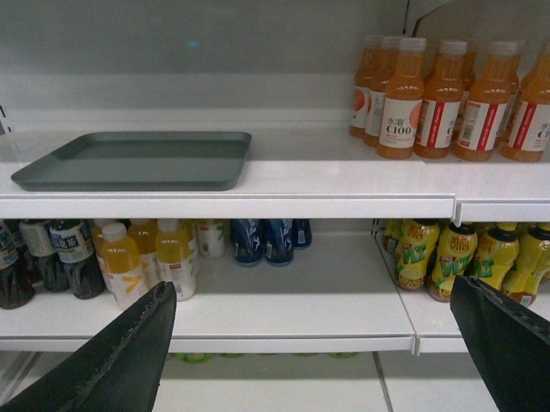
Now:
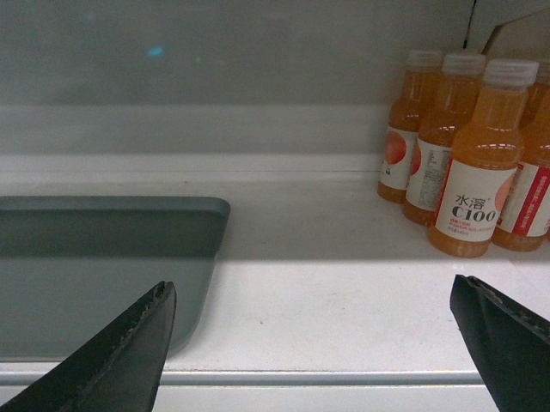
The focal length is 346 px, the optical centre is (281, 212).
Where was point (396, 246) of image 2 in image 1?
[356, 155]
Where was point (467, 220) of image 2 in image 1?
[394, 133]
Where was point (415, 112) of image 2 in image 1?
[369, 75]
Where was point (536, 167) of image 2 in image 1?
[435, 102]
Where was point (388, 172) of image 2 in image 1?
[354, 117]
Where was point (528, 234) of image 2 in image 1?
[436, 146]
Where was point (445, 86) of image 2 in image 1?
[384, 55]
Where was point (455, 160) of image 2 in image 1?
[386, 98]
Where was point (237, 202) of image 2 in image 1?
[256, 136]
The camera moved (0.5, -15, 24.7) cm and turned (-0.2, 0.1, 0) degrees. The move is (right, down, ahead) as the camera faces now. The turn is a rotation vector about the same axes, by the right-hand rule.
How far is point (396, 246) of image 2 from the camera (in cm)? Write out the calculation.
Same point in image 1: (356, 155)
Lens distortion: small
Corrected for the turn = (356, 155) rotated by (0.2, -0.1, 0) degrees = (355, 154)
Shift in y = 154 - 246 = -92 px
Pixels from centre = 154 - 212 = -58 px
Depth = (focal length * move down - pixels from centre * move ahead) / shift = (346 * (-15) - (-58) * 24.7) / (-92) = (-5190 - (-1432.6)) / (-92) = -3757.4 / (-92) = 40.8 cm
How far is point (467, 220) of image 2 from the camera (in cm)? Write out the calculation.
Same point in image 1: (394, 133)
Lens distortion: small
Corrected for the turn = (394, 133) rotated by (0.2, -0.1, 0) degrees = (393, 132)
Shift in y = 132 - 220 = -88 px
Pixels from centre = 132 - 212 = -80 px
Depth = (focal length * move down - pixels from centre * move ahead) / shift = (346 * (-15) - (-80) * 24.7) / (-88) = (-5190 - (-1976)) / (-88) = -3214 / (-88) = 36.5 cm
